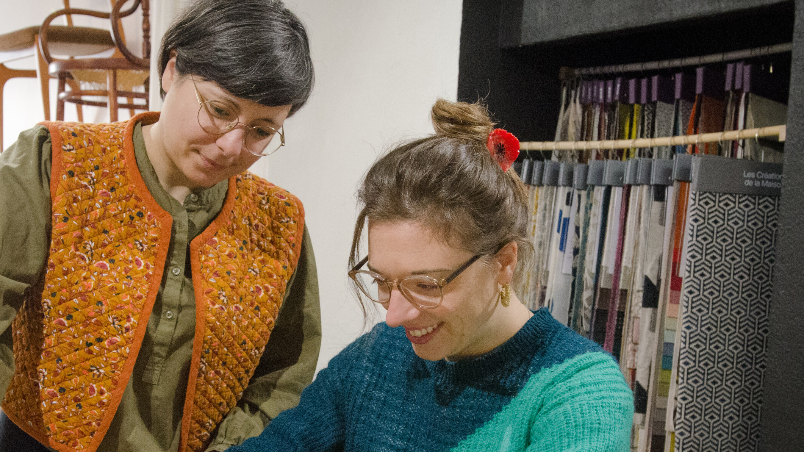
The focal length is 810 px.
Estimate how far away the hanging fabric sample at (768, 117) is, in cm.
185.9
